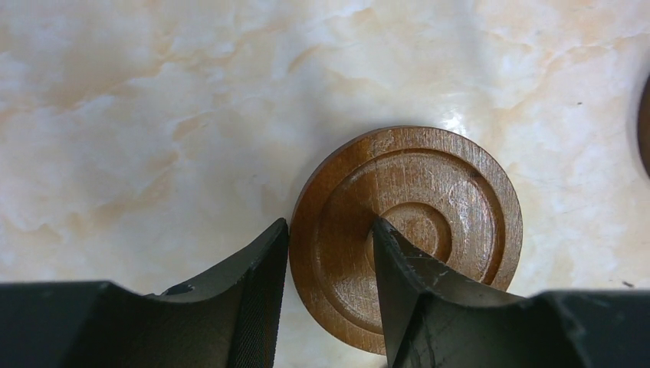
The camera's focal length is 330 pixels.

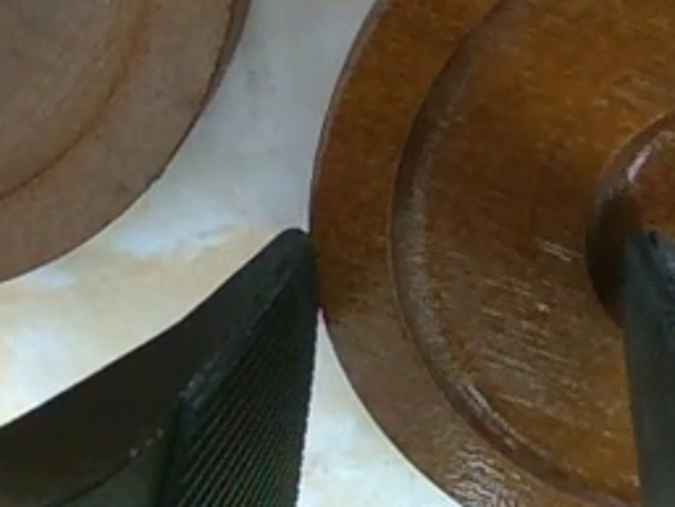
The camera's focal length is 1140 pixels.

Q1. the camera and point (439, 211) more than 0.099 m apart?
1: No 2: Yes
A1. 2

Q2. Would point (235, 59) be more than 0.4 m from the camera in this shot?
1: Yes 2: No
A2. 2

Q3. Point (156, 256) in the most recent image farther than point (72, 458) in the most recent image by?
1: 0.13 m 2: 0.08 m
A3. 2

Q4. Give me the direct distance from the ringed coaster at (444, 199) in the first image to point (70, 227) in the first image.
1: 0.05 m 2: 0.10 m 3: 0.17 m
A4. 3

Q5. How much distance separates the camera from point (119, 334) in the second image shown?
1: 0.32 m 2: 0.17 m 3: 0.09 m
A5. 2

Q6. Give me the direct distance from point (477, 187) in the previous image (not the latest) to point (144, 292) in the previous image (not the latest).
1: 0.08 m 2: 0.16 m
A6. 2

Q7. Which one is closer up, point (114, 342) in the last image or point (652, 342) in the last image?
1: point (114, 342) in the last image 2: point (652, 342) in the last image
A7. 2

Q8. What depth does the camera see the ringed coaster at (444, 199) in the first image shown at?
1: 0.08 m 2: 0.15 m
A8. 2

